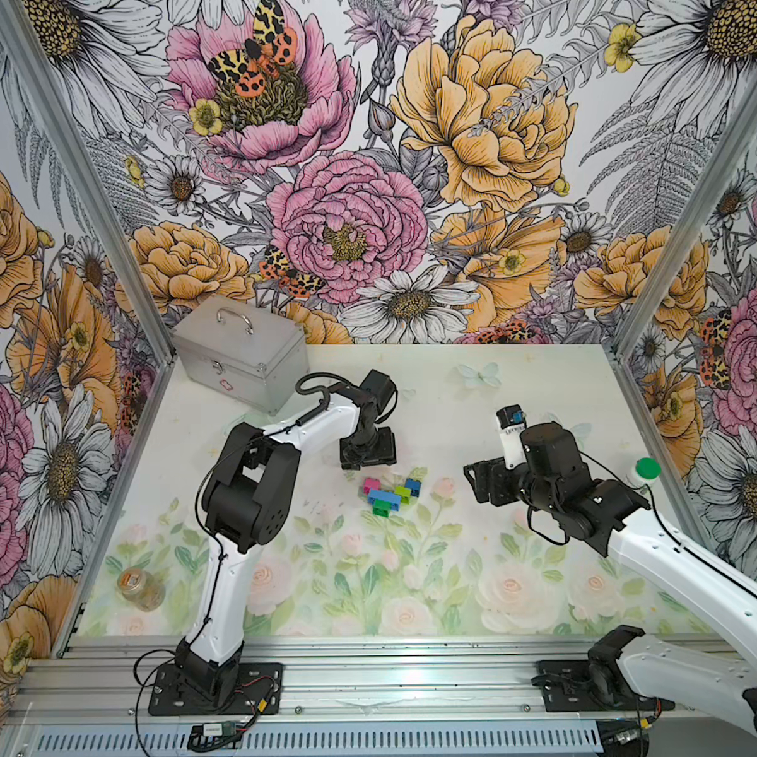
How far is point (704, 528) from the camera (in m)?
0.979
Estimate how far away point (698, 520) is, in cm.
99.4
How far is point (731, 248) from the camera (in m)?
0.900
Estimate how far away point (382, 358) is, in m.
1.228
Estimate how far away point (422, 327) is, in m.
1.236
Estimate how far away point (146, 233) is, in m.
1.020
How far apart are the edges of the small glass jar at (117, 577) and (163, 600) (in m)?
0.091
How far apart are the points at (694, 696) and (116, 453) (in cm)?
107.7
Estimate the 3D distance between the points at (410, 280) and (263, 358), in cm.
38.7
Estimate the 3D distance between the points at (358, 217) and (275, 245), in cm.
19.3
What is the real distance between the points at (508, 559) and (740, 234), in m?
0.734
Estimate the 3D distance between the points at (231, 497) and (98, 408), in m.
0.565
